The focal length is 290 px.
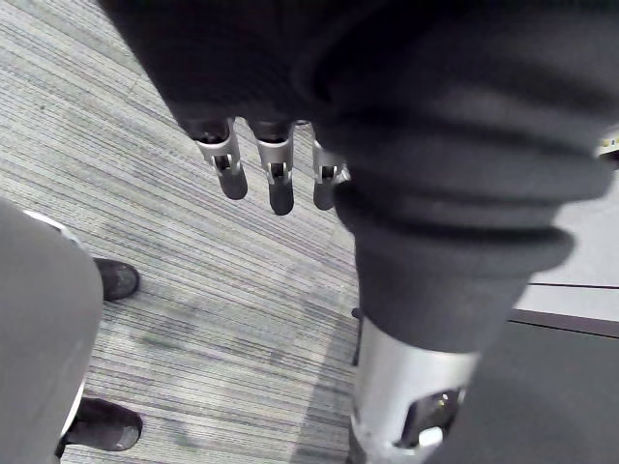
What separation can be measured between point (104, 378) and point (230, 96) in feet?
1.909

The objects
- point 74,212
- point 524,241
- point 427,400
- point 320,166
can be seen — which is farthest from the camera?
point 74,212

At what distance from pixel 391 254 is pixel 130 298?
1.831ft

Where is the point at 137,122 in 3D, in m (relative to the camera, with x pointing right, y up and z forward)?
(-0.320, 0.213, 0.521)

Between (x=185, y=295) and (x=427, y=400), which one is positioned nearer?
(x=427, y=400)

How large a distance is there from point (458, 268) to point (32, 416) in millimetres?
205

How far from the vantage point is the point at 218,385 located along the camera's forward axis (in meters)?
0.550

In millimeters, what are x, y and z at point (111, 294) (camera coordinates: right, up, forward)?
(-317, -80, 451)

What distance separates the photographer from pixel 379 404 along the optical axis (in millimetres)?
85

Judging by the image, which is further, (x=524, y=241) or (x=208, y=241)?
(x=208, y=241)

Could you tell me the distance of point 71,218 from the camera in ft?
1.562

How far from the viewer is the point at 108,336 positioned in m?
0.487

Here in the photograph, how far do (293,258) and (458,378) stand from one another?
1.797ft

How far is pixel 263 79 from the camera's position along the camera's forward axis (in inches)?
2.76

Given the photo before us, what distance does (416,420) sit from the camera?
0.275 ft

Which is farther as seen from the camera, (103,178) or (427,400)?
(103,178)

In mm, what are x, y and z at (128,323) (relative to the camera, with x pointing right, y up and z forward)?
(-321, -138, 498)

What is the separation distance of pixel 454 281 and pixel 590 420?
0.341m

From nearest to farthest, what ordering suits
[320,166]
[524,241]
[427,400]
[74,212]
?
[524,241] → [427,400] → [320,166] → [74,212]

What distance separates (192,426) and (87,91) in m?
0.614

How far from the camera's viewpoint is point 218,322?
55.5 cm

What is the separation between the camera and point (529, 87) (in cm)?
4.9

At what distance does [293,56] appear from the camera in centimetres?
6.1
